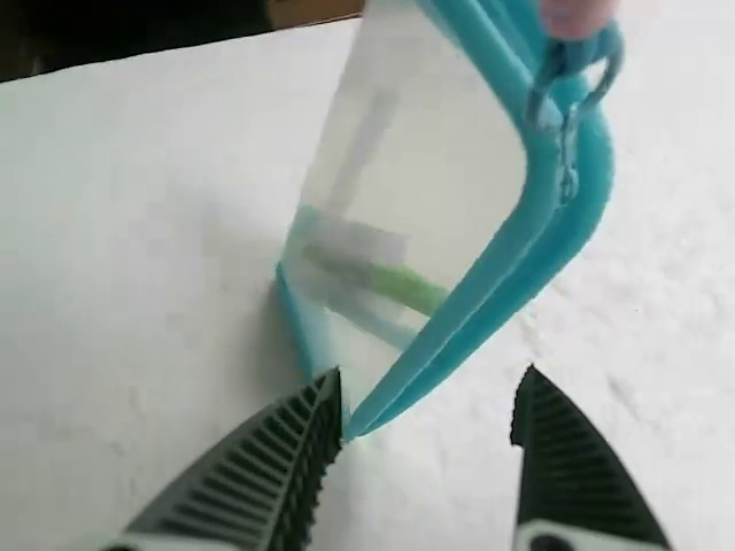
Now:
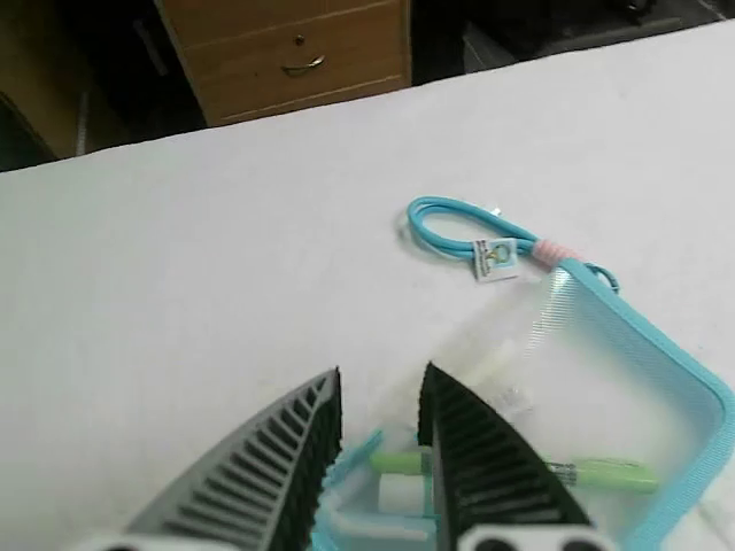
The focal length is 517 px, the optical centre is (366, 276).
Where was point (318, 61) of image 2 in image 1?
out of view
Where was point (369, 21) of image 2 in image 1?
out of view
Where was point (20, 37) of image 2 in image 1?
out of view
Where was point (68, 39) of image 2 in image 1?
out of view
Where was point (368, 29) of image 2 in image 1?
out of view
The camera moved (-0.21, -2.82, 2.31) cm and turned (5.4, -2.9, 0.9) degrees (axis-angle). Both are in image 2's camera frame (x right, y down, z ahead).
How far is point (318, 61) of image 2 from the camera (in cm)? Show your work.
Match in image 1: out of view, so can't triangulate
Depth by eye ≈ 128.8 cm
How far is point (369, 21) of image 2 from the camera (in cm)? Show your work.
Match in image 1: out of view, so can't triangulate
Depth by eye ≈ 122.6 cm
